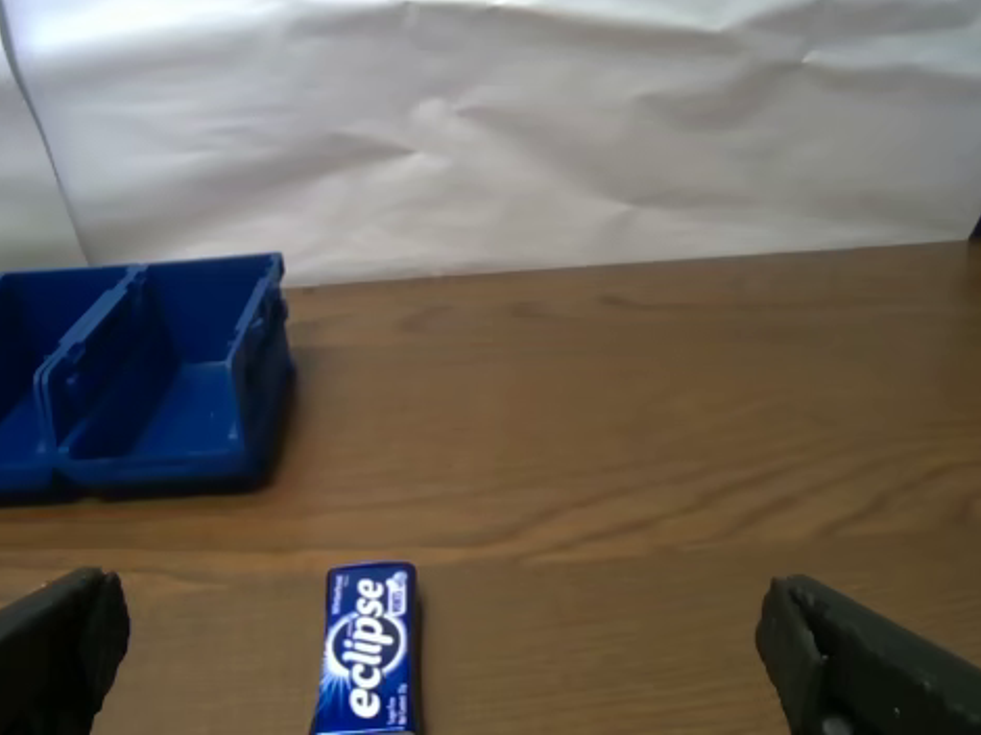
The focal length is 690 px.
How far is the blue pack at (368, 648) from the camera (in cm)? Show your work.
Physical size ≈ 3.5 cm
Edges: (324, 648), (416, 648)
Size in the image = 416 - 324 = 92 px
Depth = focal length * physical size / size in the image = 690 * 3.5 / 92 = 26.2 cm
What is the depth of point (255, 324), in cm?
38.7
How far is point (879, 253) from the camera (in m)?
0.621
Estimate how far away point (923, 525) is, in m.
0.332
